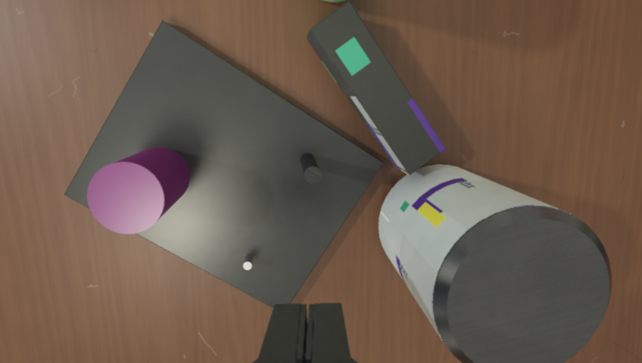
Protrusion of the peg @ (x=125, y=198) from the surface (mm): 55 mm
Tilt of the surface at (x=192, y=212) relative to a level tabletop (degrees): 0 deg
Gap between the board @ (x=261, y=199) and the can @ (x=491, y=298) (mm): 15 mm
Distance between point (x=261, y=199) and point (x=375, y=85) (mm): 92 mm
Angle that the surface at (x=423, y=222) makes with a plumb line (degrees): 0 deg
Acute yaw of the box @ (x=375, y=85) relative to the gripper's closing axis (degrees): 56 deg
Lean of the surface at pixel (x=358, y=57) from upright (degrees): 90 deg
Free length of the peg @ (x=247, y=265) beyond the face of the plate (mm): 13 mm
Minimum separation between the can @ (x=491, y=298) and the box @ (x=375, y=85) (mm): 9 mm
